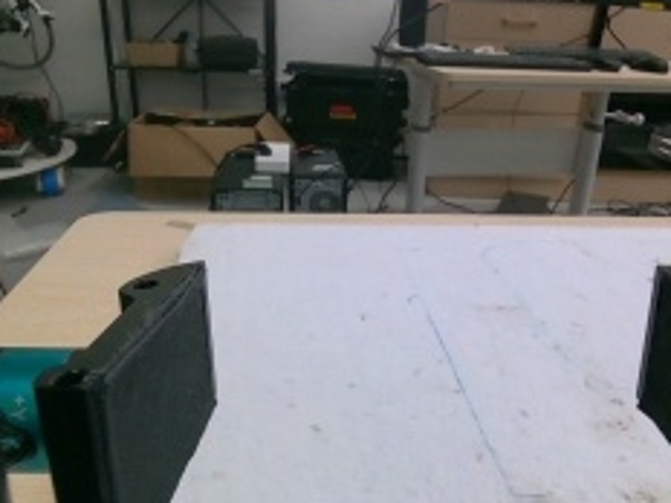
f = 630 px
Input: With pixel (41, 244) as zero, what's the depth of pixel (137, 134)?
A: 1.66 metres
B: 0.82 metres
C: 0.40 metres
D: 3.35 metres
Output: C
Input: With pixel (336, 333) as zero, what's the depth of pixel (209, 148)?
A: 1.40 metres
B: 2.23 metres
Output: B
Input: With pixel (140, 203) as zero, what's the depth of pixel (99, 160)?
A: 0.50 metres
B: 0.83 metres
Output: A
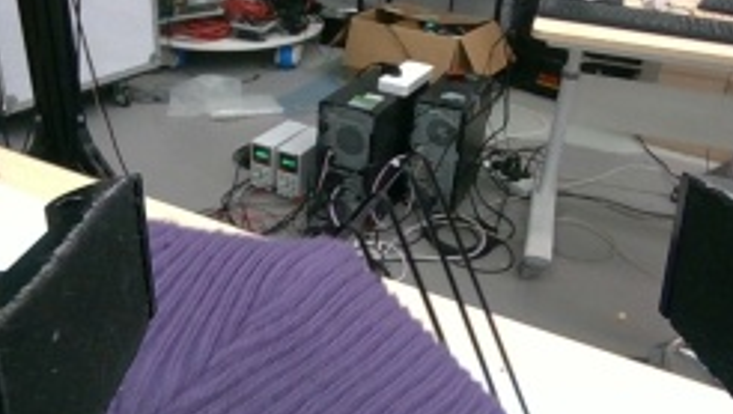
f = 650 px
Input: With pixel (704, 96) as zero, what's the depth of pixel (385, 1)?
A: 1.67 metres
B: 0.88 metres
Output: A
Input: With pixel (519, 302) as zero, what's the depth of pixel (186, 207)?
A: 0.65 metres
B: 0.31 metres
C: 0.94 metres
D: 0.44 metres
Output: B
